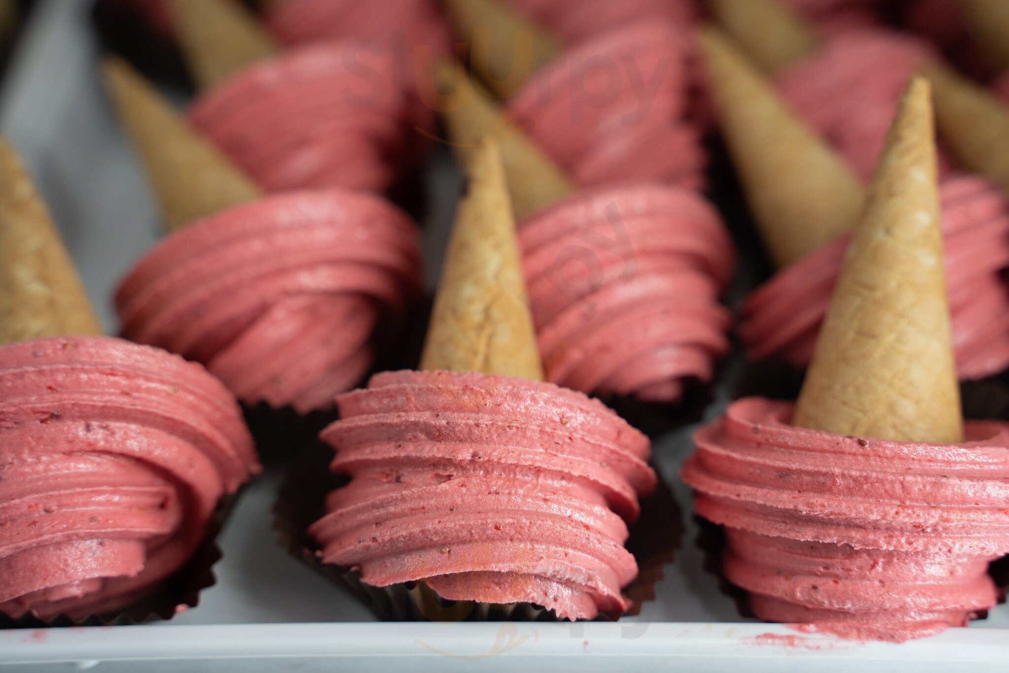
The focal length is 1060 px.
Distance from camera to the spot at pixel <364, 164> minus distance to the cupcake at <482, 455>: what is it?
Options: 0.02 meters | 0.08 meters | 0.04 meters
0.08 meters
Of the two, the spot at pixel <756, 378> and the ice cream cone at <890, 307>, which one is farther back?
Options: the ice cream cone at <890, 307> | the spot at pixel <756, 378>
the spot at pixel <756, 378>
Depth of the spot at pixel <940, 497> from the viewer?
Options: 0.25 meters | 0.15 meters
0.15 meters
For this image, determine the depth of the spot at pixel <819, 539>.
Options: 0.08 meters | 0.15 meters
0.15 meters
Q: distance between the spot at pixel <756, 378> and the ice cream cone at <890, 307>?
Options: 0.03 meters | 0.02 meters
0.03 meters
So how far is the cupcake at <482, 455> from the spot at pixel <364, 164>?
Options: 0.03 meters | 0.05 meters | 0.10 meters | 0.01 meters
0.10 meters
